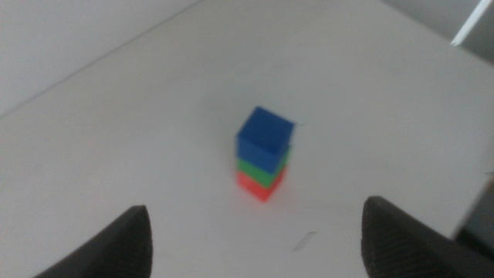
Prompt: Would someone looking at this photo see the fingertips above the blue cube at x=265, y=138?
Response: No.

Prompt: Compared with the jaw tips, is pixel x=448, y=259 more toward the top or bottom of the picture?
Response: Pixel x=448, y=259 is nearer the bottom of the picture than the jaw tips.

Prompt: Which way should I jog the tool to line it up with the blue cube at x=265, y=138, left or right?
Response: Should be right.

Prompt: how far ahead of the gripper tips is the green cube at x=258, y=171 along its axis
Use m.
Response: 0.288 m forward.

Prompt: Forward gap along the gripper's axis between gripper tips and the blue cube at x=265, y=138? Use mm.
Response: Still 267 mm.

